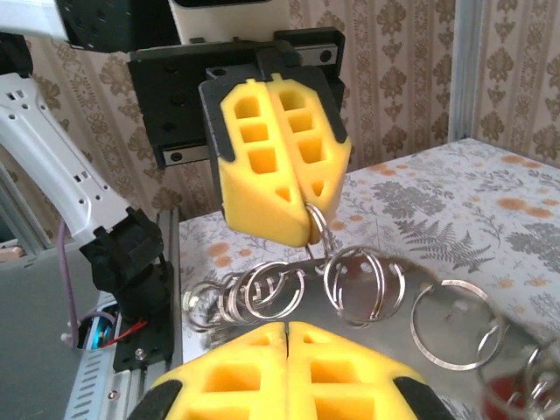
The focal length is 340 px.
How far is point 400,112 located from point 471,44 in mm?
208

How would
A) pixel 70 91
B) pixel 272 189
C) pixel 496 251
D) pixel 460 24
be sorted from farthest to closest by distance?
pixel 460 24 > pixel 70 91 > pixel 496 251 > pixel 272 189

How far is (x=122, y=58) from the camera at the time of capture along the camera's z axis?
24.27 inches

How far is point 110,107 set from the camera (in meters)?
0.646

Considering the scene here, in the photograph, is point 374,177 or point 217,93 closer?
point 217,93

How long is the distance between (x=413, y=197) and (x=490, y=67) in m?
0.390

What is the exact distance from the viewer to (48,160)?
371 millimetres

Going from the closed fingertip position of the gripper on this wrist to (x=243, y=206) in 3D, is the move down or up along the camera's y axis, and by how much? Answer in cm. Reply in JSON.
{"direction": "up", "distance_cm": 3.7}

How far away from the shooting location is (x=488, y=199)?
0.582 m

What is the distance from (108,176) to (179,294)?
13.38 inches

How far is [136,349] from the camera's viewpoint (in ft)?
1.382

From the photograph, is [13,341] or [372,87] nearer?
[13,341]

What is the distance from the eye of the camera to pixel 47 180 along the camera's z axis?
1.236 ft

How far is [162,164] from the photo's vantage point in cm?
18.2

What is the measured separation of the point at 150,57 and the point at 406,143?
827 millimetres

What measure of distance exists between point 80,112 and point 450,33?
804 millimetres

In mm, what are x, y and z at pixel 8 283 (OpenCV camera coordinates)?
(-504, 136, 620)

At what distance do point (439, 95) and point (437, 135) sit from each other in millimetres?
100

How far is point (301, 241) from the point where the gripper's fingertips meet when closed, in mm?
36

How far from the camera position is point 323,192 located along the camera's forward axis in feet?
0.391

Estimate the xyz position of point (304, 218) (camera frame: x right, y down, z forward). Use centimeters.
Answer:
(0.7, 0.3, 11.4)

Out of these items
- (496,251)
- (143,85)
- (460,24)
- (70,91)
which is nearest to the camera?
(143,85)

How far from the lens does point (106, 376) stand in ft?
1.329

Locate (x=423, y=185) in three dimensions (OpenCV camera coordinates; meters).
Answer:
(0.272, -0.046, 0.660)

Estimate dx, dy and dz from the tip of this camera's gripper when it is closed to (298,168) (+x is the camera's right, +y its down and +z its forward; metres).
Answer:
(0.005, -0.050, 0.028)

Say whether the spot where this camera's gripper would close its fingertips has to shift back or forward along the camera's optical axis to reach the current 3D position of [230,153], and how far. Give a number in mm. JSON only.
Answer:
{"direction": "forward", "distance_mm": 26}

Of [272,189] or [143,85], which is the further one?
[143,85]
